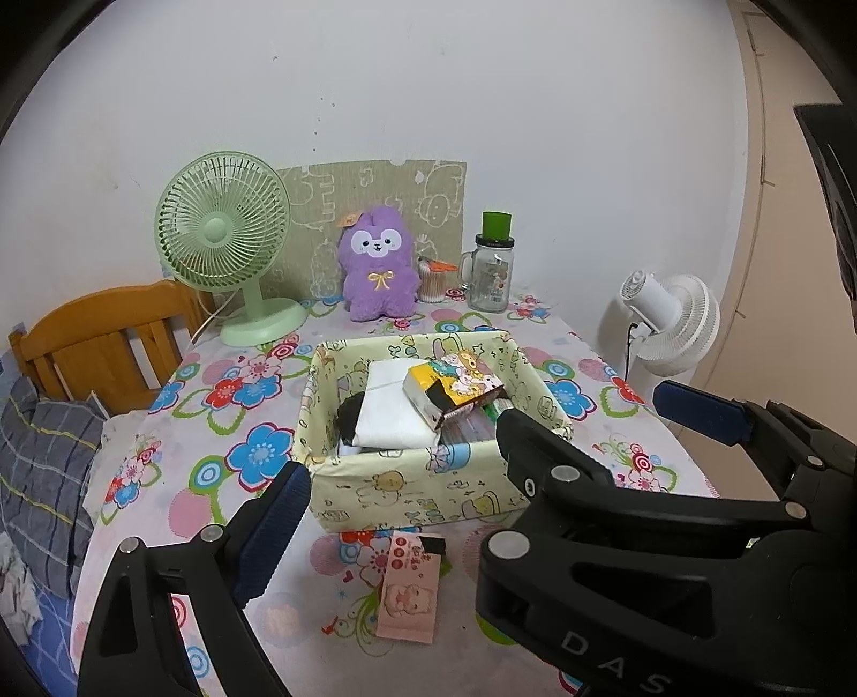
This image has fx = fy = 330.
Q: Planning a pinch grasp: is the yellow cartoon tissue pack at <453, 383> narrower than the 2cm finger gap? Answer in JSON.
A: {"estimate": false}
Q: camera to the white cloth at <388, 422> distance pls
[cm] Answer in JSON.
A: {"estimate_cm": 26.7}
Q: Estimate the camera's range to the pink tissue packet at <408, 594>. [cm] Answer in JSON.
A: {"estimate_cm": 20.0}
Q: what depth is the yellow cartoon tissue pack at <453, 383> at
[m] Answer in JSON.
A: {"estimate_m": 0.270}
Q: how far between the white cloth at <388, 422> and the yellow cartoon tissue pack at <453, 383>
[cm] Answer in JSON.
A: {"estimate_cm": 6.2}
